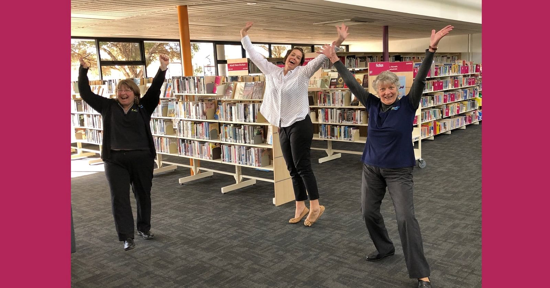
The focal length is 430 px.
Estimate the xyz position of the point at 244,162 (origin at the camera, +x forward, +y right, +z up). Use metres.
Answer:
(6.11, -0.44, -0.26)

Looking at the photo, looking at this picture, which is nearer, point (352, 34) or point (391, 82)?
point (391, 82)

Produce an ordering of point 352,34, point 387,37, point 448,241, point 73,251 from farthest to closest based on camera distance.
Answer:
point 352,34 → point 387,37 → point 448,241 → point 73,251

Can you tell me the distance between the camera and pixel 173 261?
152 inches

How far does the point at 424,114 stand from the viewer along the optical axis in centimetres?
978

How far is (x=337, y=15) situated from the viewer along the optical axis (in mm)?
9422

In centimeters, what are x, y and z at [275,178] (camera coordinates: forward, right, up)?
(552, 1, -45)

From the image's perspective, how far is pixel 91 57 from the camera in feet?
39.6

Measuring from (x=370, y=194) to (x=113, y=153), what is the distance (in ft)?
7.61

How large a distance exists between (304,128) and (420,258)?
172 cm

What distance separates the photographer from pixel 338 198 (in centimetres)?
568

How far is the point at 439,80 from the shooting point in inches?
399

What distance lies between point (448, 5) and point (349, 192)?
7208 millimetres

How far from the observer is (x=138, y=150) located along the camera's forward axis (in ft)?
13.1

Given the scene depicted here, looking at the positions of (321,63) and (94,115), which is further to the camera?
(94,115)

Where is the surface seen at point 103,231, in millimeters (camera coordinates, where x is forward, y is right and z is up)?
(4805, -1934, -984)

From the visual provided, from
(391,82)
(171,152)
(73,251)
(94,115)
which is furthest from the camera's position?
(94,115)

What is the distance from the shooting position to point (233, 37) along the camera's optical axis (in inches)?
565

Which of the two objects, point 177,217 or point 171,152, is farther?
point 171,152

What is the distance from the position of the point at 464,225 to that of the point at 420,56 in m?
12.7

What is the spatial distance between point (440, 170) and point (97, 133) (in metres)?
6.94

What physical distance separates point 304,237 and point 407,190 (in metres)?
1.57

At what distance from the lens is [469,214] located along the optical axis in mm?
4750
